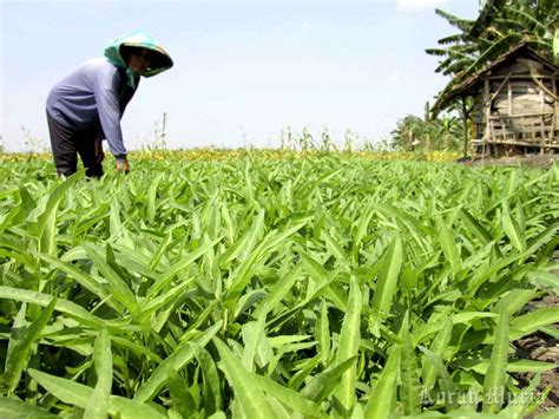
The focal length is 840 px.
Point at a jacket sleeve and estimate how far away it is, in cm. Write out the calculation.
Position in the image: (110, 110)
Endpoints: (103, 69), (117, 158)
Size in pixels = sqrt((117 - 103)^2 + (158 - 69)^2) = 90 px
Real size: about 52.0 cm
Depth = focal length * real size / size in pixels = 840 * 52.0 / 90 = 485.3 cm
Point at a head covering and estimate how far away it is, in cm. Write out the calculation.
Position in the image: (140, 43)
Endpoints: (106, 46), (172, 64)
Size in pixels = sqrt((172 - 106)^2 + (64 - 46)^2) = 68 px
Real size: about 39.4 cm
Depth = focal length * real size / size in pixels = 840 * 39.4 / 68 = 486.7 cm
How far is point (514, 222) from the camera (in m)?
2.888
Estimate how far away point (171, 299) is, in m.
2.461
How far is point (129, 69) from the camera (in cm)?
494.4
